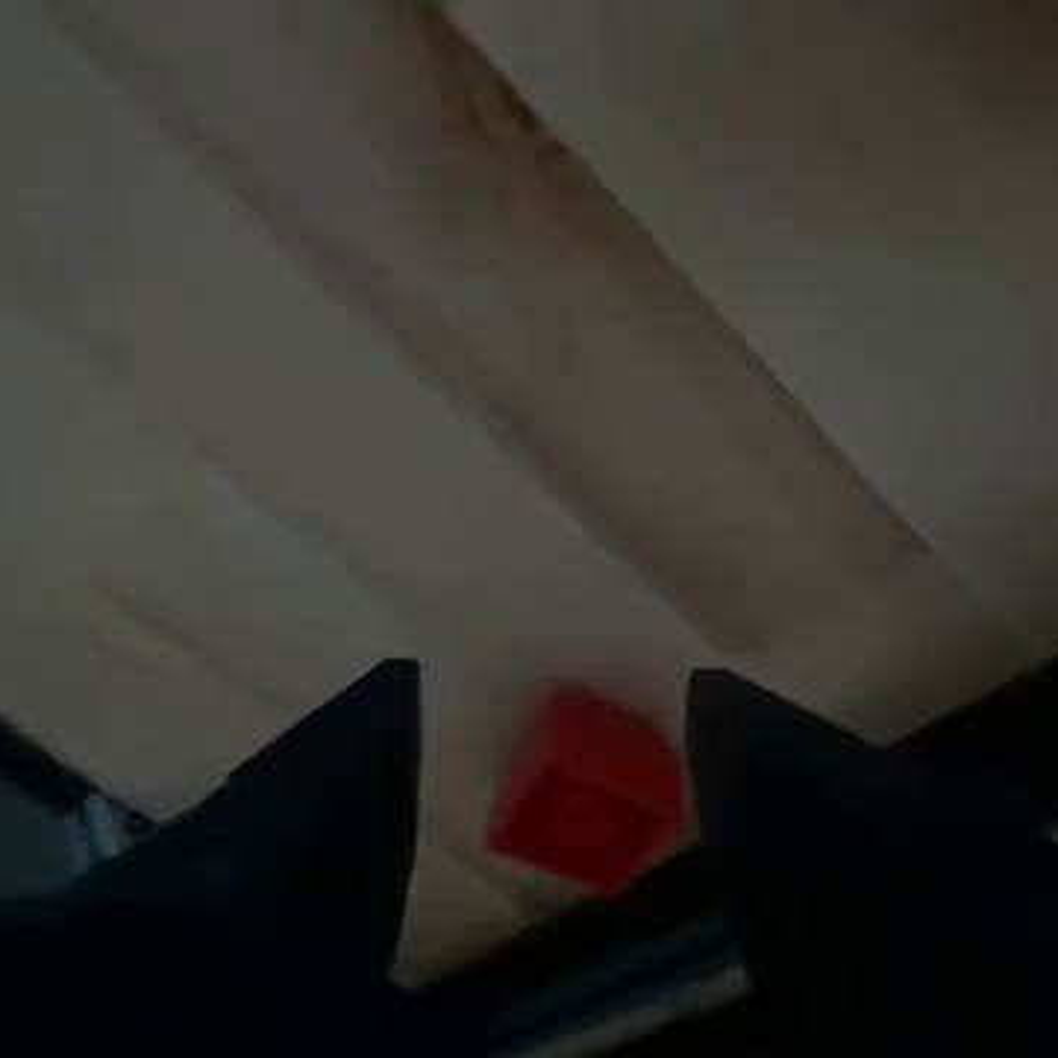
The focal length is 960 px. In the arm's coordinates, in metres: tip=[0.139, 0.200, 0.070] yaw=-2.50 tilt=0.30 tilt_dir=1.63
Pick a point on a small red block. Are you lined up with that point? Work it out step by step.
Small red block: at (577, 789)
Going straight down, the gripper lands at: (605, 398)
Offset right in the picture ≈ 0.002 m
Offset up in the picture ≈ -0.079 m
Picture right, in the arm's axes = (cos(yaw), sin(yaw)) = (cos(-2.50), sin(-2.50)) = (-0.801, -0.598)
Picture up, in the arm's axes = (-sin(yaw), cos(yaw)) = (0.598, -0.801)
Move = offset right * picture right + offset up * picture up = 0.002 * (-0.801, -0.598) + (-0.079) * (0.598, -0.801) = (-0.049, 0.062) m
New position = tip + move = (0.139, 0.200) + (-0.049, 0.062) = (0.090, 0.262) m
Length of the move = sqrt((-0.049)^2 + 0.062^2) = 0.079 m
Lined up (within 0.02 m)? 0.079 >= 0.02, so no
